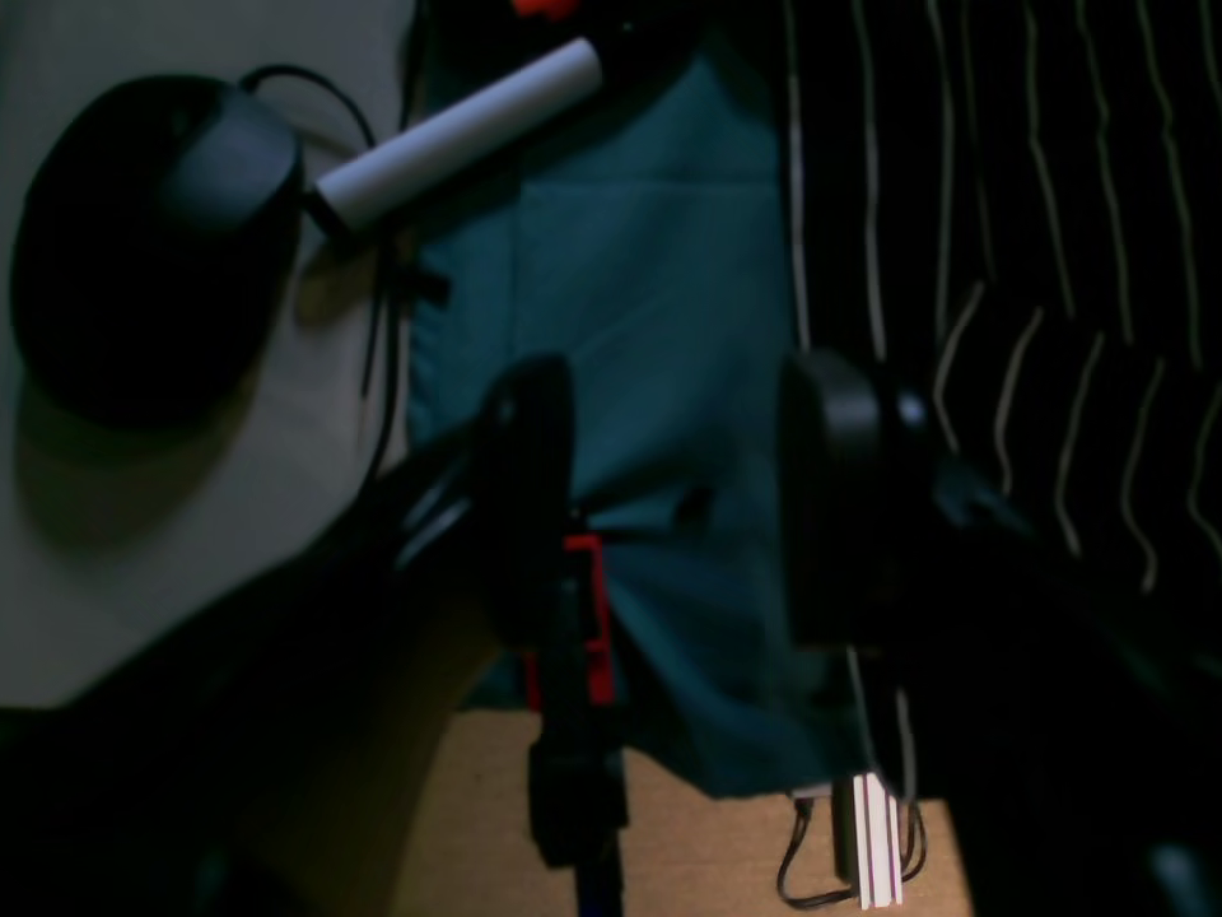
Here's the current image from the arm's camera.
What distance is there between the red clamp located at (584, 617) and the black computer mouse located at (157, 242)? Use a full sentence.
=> The straight-line distance between the red clamp located at (584, 617) and the black computer mouse located at (157, 242) is 167mm.
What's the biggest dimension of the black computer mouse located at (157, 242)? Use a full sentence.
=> Measured end to end, the black computer mouse located at (157, 242) is approximately 109mm.
